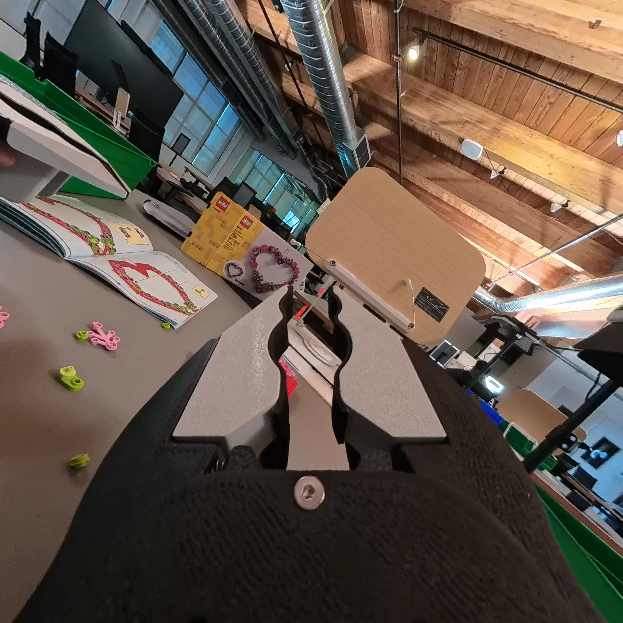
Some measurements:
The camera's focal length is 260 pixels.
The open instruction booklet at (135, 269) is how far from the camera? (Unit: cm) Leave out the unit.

31.8

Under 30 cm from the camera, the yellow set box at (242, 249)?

no

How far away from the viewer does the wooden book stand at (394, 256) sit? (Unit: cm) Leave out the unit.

52.0

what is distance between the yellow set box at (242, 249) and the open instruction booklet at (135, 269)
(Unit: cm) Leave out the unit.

24.6

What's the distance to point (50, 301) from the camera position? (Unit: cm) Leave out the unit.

20.8

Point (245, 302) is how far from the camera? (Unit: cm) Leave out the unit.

51.6

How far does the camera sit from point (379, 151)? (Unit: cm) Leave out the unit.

473.6

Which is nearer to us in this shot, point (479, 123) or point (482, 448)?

point (482, 448)

